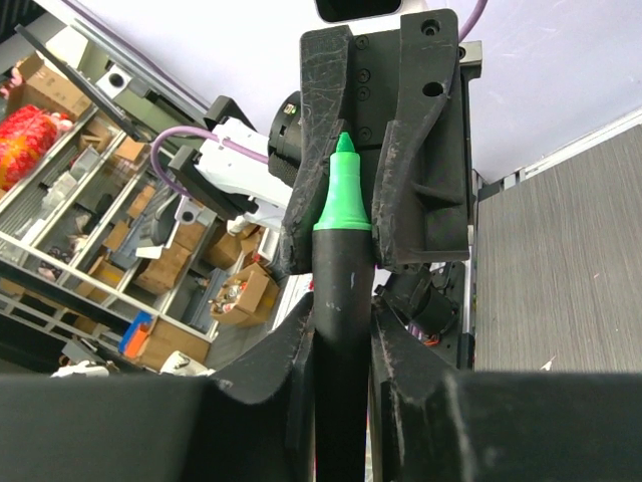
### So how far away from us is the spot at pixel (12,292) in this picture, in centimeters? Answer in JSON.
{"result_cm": 425.5}

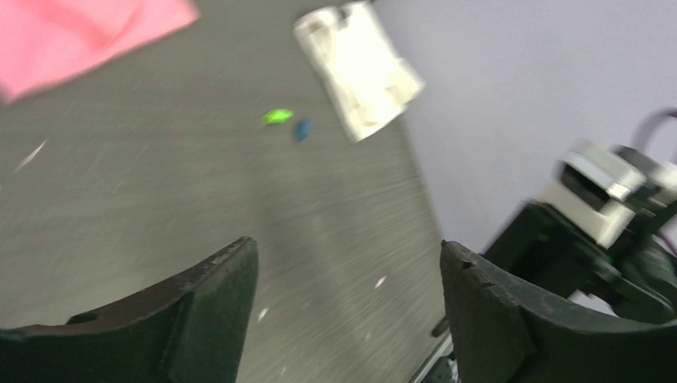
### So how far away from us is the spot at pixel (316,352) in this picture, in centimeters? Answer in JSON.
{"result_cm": 45.0}

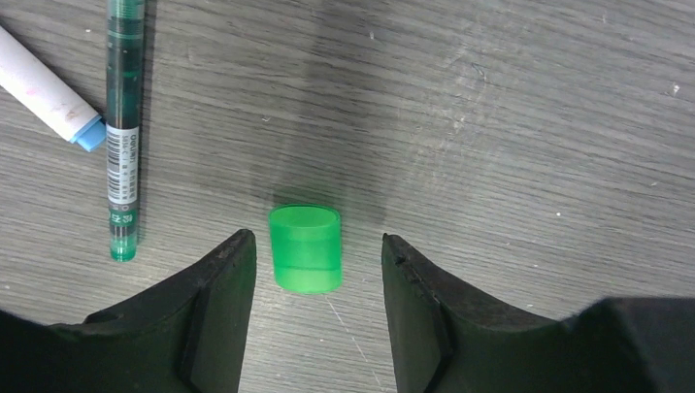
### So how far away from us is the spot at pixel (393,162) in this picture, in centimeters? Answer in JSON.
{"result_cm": 14.6}

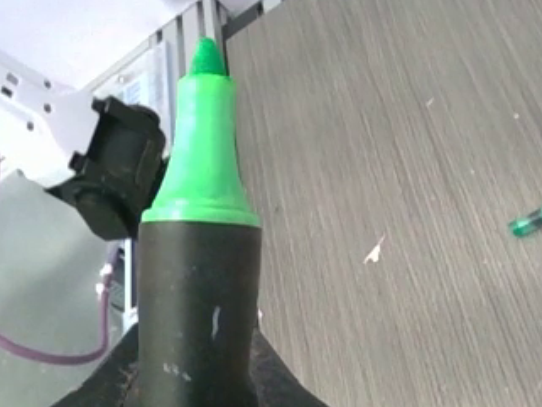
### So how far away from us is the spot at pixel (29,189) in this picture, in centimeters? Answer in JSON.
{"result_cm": 85.0}

